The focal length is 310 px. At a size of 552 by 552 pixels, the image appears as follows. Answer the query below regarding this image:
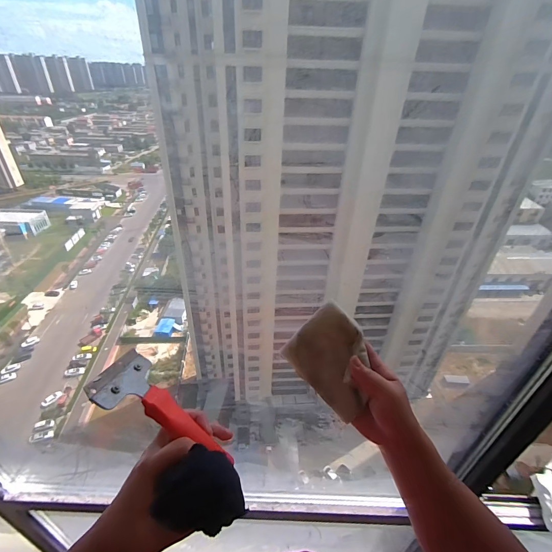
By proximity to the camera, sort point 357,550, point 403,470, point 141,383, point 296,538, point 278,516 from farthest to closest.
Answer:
point 357,550 > point 296,538 > point 278,516 > point 403,470 > point 141,383

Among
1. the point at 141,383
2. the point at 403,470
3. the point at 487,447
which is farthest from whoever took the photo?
the point at 487,447

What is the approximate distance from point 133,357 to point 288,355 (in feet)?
0.608

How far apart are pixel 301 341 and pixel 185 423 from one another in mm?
165

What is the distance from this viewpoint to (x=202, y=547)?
1063 mm

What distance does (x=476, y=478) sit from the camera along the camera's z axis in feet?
2.446

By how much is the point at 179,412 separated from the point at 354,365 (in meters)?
0.197

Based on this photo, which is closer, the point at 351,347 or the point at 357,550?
the point at 351,347

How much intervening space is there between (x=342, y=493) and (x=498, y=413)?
0.491m

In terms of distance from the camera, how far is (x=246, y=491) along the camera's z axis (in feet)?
2.818

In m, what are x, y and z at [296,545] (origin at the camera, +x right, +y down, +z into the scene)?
(0.069, 0.917, 1.014)

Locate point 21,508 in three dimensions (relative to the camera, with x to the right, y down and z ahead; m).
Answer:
(-0.761, 0.705, 0.877)

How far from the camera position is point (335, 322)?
1.251 ft

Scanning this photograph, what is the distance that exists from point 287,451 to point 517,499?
709 mm

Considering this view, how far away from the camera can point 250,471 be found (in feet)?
2.912

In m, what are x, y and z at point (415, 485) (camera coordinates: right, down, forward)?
(0.163, 0.249, 0.358)

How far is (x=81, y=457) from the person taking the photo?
0.765 m

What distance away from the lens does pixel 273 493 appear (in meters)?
0.866

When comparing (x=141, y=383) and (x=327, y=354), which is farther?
(x=327, y=354)

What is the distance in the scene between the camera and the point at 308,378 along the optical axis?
0.389m

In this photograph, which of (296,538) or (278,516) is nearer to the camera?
(278,516)

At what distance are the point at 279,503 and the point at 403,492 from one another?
64.4 centimetres

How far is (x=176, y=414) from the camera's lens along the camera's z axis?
30.6cm
